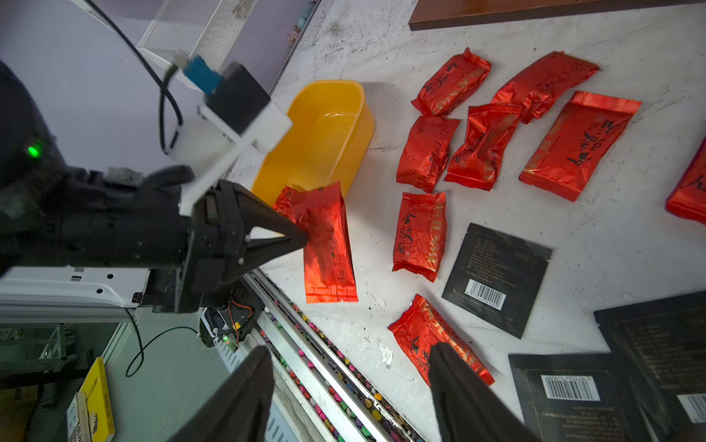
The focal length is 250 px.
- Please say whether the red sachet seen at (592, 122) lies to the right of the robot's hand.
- Yes.
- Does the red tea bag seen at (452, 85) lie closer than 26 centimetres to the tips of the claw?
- No.
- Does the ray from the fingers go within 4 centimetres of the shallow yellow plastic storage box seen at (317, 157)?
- No.
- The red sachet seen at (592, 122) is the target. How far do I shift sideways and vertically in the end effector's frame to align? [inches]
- Right 9.5 inches, then up 2.2 inches.
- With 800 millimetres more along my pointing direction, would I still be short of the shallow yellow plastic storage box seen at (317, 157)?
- No.
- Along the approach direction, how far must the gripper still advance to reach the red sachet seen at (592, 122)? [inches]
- About 7.9 inches.
